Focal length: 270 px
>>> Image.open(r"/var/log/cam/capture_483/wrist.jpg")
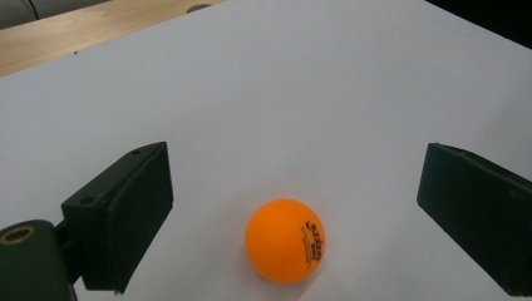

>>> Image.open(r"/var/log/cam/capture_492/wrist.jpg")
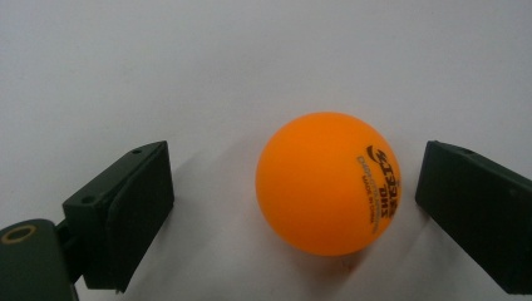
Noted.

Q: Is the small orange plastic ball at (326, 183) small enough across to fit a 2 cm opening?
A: no
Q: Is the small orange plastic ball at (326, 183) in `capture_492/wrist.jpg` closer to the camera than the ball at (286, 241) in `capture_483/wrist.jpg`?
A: yes
